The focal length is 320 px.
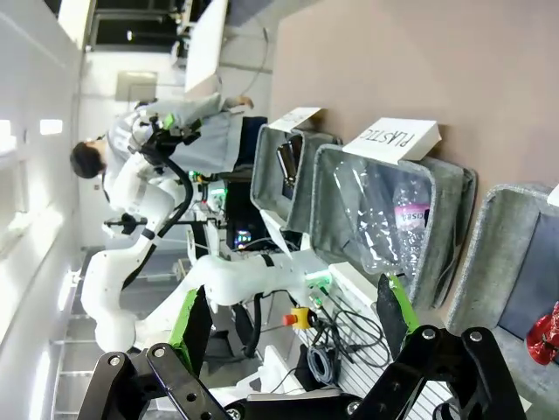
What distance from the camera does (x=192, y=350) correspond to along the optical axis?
11.5cm

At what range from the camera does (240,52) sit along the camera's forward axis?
2392 millimetres

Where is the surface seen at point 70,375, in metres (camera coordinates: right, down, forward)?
(-2.344, 1.803, 2.726)

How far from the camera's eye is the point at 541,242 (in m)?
0.288

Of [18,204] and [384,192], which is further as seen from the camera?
[18,204]

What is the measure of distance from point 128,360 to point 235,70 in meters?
2.655

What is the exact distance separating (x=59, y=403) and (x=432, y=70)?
3.891 meters

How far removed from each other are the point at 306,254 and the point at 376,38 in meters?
0.613

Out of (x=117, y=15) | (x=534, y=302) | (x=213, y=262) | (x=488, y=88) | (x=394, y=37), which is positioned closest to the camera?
(x=534, y=302)

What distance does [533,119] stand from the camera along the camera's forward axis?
0.293m

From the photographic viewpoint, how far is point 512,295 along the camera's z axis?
32.1 centimetres

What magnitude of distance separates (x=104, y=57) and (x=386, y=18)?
498.2 cm

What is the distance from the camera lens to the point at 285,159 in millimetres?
814

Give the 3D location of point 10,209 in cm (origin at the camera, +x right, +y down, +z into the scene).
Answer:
(-227.2, -4.7, 202.9)

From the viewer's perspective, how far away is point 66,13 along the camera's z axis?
323.5 centimetres

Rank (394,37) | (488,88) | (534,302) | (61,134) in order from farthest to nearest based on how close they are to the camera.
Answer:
(61,134) > (394,37) > (488,88) > (534,302)

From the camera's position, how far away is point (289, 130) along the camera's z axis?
697mm

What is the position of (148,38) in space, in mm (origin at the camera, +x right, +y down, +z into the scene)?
(-2033, -2734, 4166)

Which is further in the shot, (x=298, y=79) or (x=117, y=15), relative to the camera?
(x=117, y=15)

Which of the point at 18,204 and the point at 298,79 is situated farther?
the point at 18,204

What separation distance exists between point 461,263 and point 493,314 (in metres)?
0.095

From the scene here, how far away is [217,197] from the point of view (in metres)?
1.815

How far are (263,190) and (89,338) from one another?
3.691 m
